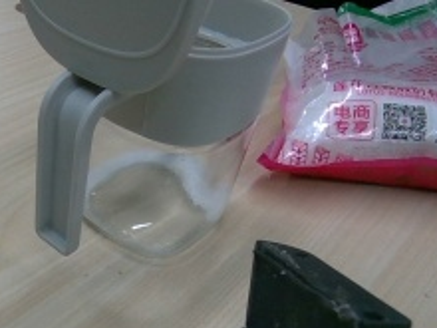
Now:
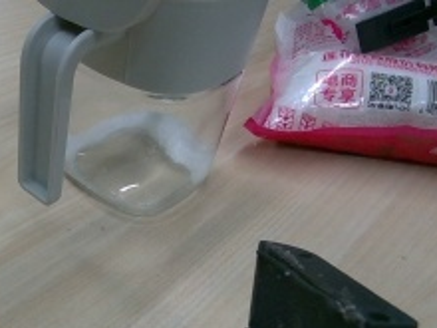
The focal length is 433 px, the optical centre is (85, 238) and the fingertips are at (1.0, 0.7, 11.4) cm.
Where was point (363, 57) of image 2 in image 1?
[374, 87]
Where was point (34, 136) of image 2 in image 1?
[53, 189]
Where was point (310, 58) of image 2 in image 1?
[321, 88]
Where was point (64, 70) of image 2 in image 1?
[83, 131]
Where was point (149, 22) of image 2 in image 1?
[167, 79]
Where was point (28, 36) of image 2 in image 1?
[47, 93]
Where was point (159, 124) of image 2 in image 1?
[176, 171]
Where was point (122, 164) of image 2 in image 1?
[136, 202]
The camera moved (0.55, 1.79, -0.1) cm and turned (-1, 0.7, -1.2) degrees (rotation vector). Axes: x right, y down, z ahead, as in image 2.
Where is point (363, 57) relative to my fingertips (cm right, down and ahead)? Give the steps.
In image 1: (374, 87)
Lens distortion: small
With the camera's turn undone = (374, 87) rotated by (1, -0.7, 1.2) degrees = (371, 86)
Parallax in y = 86 − 57 = 29 px
Pixels from centre = 86 − 238 = -152 px
Depth = (focal length × move down − pixels from centre × move ahead) / parallax = (433 × 1.79 − (-152) × (-0.1)) / 29 = (775.07 − 15.2) / 29 = 759.87 / 29 = 26.2 cm
Right of the camera ≈ 17.0 cm
Down from the camera ≈ -11.1 cm
From the fingertips = (right, down, depth) − fingertips = (17.0, -11.1, 26.2) − (1.0, 0.7, 11.4) = (16.0, -11.8, 14.8) cm
Is that point where the fingertips would close? no
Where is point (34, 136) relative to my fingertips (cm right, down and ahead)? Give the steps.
In image 1: (53, 189)
Lens distortion: small
With the camera's turn undone = (53, 189) rotated by (1, -0.7, 1.2) degrees = (49, 181)
Parallax in y = 181 − 136 = 45 px
Pixels from centre = 181 − 238 = -57 px
Depth = (focal length × move down − pixels from centre × move ahead) / parallax = (433 × 1.79 − (-57) × (-0.1)) / 45 = (775.07 − 5.7) / 45 = 769.37 / 45 = 17.1 cm
Right of the camera = (x − centre x) × depth / focal length = (34 − 85) × 17.1 / 433 = -2.0 cm
Down from the camera = (y − centre y) × depth / focal length = (136 − 238) × 17.1 / 433 = -4.0 cm
From the fingertips = (right, down, depth) − fingertips = (-2.0, -4.0, 17.1) − (1.0, 0.7, 11.4) = (-3.0, -4.7, 5.7) cm
Is that point where the fingertips would close? no
